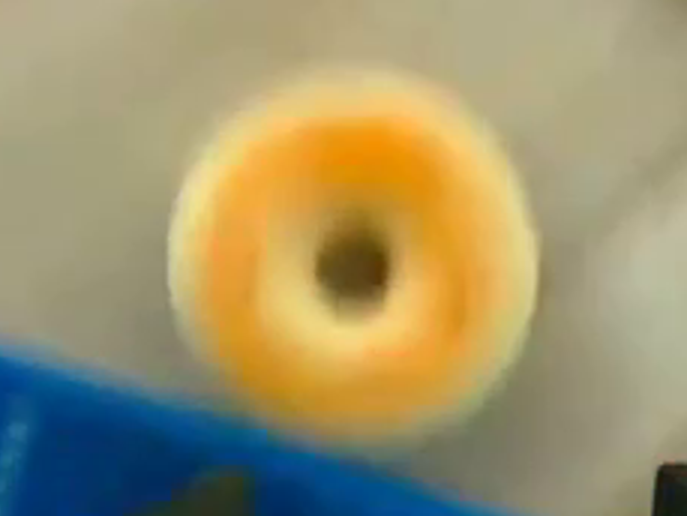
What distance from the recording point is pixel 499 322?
0.205 m

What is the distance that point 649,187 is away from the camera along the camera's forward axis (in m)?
0.233

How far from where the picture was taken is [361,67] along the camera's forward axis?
9.25 inches

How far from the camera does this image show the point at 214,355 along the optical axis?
0.209 meters

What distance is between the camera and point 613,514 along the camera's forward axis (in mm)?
234

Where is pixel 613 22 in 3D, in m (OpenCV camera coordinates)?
(0.064, -0.056, 0.233)

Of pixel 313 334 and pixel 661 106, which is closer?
pixel 313 334

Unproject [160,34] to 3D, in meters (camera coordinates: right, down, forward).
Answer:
(-0.043, -0.053, 0.236)

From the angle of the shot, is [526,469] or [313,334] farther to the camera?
[526,469]

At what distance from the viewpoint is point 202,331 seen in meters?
0.210

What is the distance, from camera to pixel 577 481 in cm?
23.4

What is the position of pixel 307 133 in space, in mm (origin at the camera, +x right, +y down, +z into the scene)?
(-7, -26, 207)

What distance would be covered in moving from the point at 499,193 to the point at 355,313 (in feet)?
0.131

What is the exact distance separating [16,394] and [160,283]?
59 millimetres

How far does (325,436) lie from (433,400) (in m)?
0.025

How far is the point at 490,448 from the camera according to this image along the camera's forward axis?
9.24 inches

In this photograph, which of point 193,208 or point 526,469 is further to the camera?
point 526,469

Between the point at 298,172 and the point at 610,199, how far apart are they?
0.078m

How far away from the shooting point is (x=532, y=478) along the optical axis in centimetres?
23.4

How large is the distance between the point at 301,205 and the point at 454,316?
0.131ft
